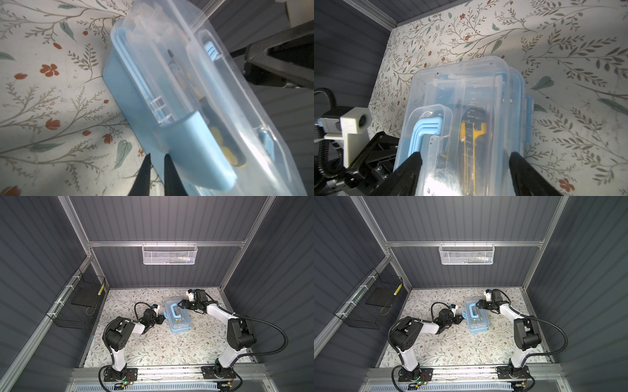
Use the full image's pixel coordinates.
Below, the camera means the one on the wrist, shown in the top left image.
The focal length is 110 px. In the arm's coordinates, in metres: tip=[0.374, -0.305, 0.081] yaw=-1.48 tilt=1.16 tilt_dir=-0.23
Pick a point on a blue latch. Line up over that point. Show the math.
Blue latch: pixel (195, 153)
Spot straight below the gripper: (156, 161)
Error right in the picture ≈ 0.004 m
Error up in the picture ≈ 0.002 m
Picture right, in the arm's axes = (cos(yaw), sin(yaw)) = (cos(-1.48), sin(-1.48)) = (0.091, -0.996)
Picture up, in the arm's axes = (-sin(yaw), cos(yaw)) = (0.996, 0.091)
Move = error right × picture right + error up × picture up = 0.004 × (0.091, -0.996) + 0.002 × (0.996, 0.091) = (0.002, -0.004) m
New position = tip + move = (0.374, -0.305) + (0.002, -0.004) = (0.376, -0.309) m
Distance to move = √(0.002² + (-0.004)²) = 0.004 m
Lined up to begin with (within 0.02 m)? 0.004 < 0.02, so yes
